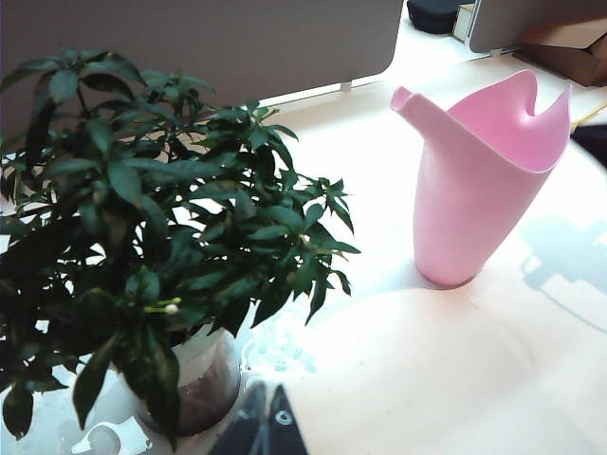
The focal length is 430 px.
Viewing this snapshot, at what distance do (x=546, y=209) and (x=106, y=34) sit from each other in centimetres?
68.3

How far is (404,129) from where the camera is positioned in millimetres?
776

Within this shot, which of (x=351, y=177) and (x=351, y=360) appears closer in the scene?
(x=351, y=360)

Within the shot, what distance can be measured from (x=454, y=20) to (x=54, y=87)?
1.11m

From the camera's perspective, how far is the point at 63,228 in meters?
0.17

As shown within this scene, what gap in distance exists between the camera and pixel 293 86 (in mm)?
818

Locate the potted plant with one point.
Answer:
(142, 246)

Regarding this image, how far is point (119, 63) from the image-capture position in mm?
193

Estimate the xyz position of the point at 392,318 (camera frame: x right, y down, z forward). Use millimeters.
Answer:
(92, 104, 494)

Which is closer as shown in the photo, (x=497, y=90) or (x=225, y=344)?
(x=225, y=344)

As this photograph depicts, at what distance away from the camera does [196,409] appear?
0.38 m

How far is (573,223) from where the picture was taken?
2.011 feet

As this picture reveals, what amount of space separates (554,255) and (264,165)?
1.616ft

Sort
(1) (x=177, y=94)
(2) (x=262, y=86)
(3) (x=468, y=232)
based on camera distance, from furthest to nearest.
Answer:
(2) (x=262, y=86) > (3) (x=468, y=232) > (1) (x=177, y=94)

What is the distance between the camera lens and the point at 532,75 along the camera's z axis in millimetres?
455

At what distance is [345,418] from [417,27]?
1033 millimetres

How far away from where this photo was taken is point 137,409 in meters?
0.41

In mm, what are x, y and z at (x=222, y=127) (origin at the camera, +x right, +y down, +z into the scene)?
(-46, -52, 220)
